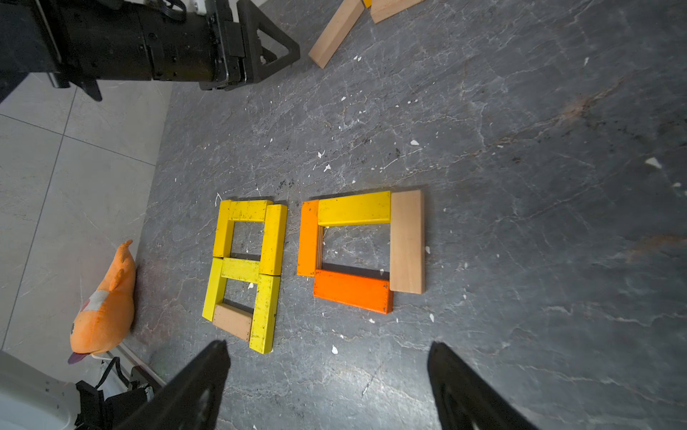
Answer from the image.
Estimate the yellow block located at x=359, y=209's real width, not how big it looks in the image.
A) 27.1 centimetres B) 3.1 centimetres C) 6.4 centimetres D) 13.2 centimetres
B

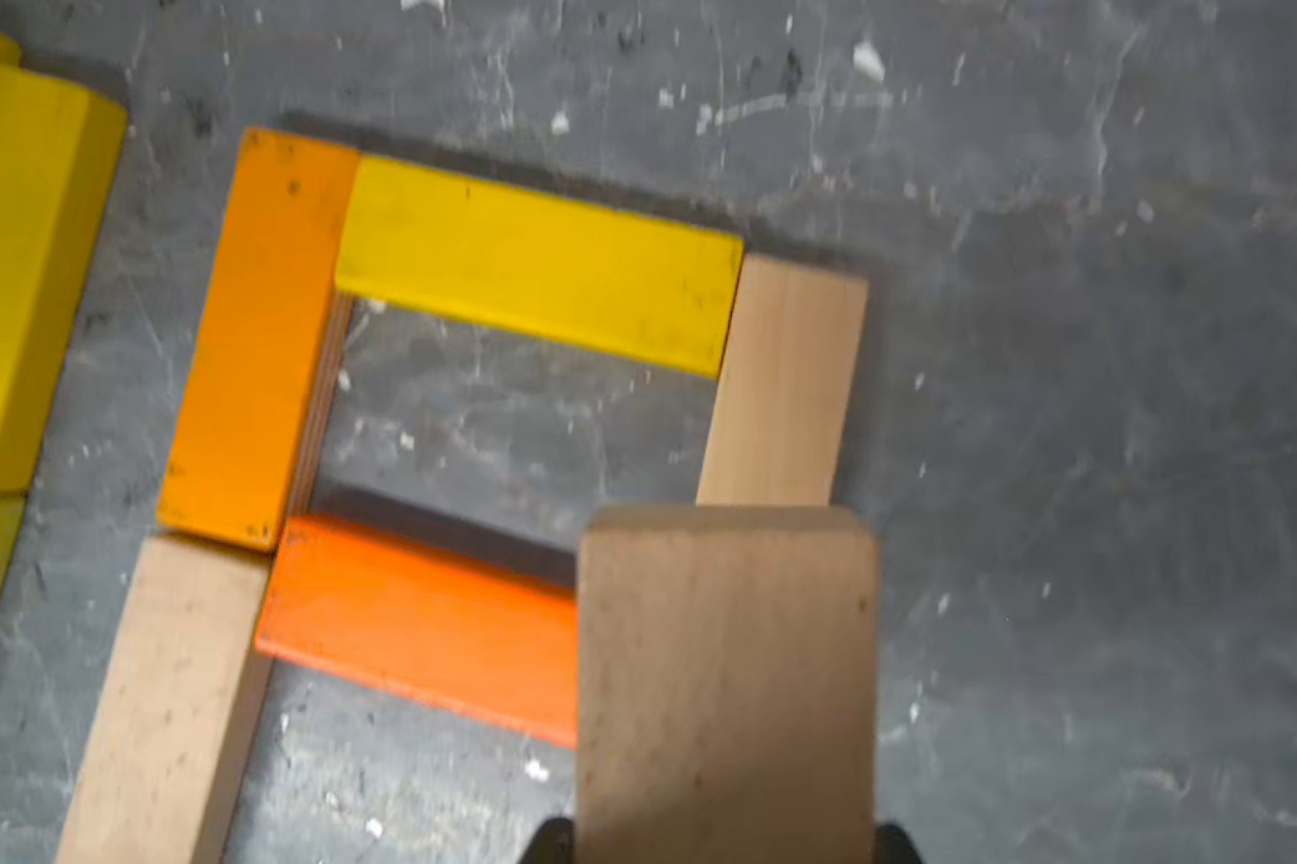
Estimate the orange-yellow block located at x=270, y=318's real width, not how big it looks in the image.
A) 0.7 centimetres B) 3.1 centimetres C) 1.4 centimetres D) 6.6 centimetres
B

